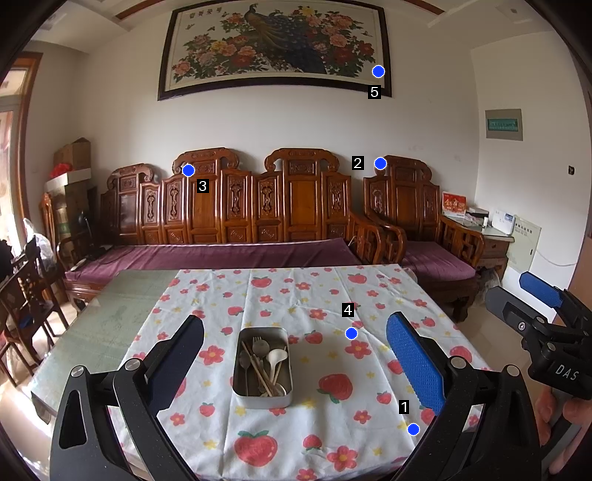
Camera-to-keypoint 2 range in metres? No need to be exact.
I'd say 1.5 meters.
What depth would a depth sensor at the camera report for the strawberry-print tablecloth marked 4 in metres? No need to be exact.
It's 0.6 meters away.
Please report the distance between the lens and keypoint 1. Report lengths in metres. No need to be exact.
Keypoint 1 sits about 0.3 meters away.
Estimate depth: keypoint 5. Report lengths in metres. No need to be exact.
Around 1.2 meters.
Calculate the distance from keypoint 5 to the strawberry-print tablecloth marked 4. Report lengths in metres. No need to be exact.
Best guess: 1.8 meters.
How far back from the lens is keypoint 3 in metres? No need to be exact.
Somewhere near 1.5 meters.
